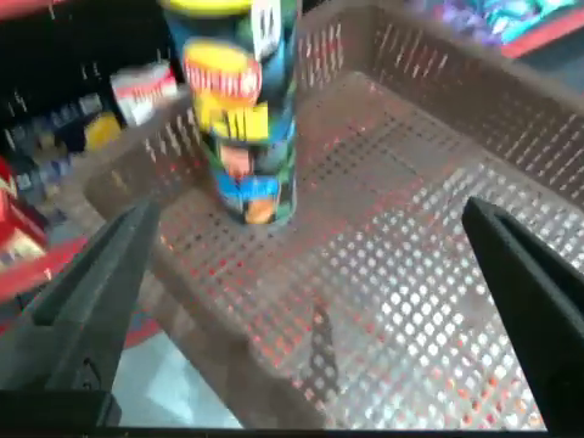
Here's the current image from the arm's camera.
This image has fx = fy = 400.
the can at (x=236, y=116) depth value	23.2 cm
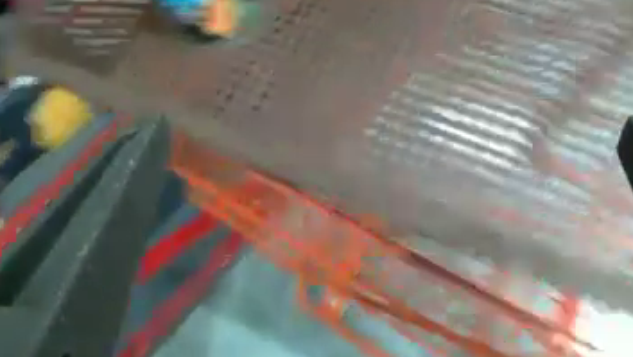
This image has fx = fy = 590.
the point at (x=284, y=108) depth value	41.7 cm
